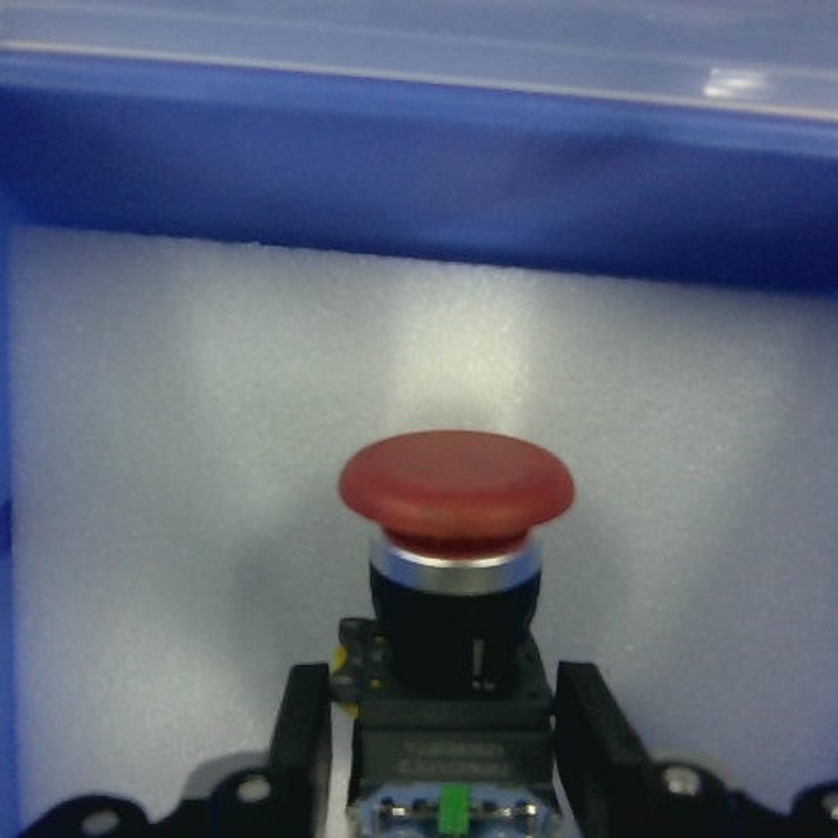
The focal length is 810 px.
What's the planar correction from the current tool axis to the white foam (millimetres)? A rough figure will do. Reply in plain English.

46 millimetres left and 65 millimetres up.

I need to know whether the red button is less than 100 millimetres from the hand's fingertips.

yes

